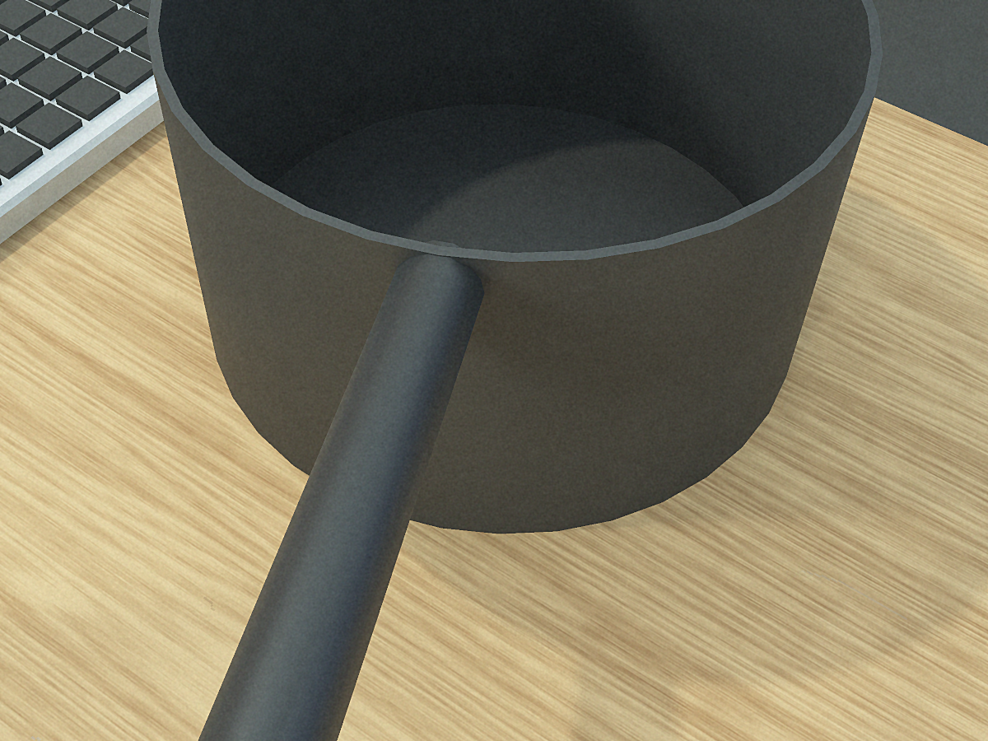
Input: what's the real distance the pot located at (x=555, y=334) to the spot at (x=457, y=235)
Output: 5.9 in
Input: Compute the norm of the vector from the spot at (x=198, y=693) to the spot at (x=70, y=86).
Output: 9.8 in
Input: Estimate the real-world distance between the spot at (x=223, y=309) and the spot at (x=867, y=490).
Output: 7.8 in
Input: Tell me the distance from the viewpoint to the pot located at (x=555, y=334).
Output: 14.2 in
Input: How far does the spot at (x=457, y=235) lie from the point of view of this shot?
Output: 19.8 in
Input: Depth comparison between the spot at (x=223, y=309) and the spot at (x=384, y=358): which is farther?
Output: The spot at (x=223, y=309)
Input: How far into the scene is the spot at (x=70, y=86), counting from the camera?
Output: 21.0 in
Input: Quick one: the spot at (x=867, y=490) nearer the lens than the spot at (x=843, y=210)? (yes/no)
Output: Yes
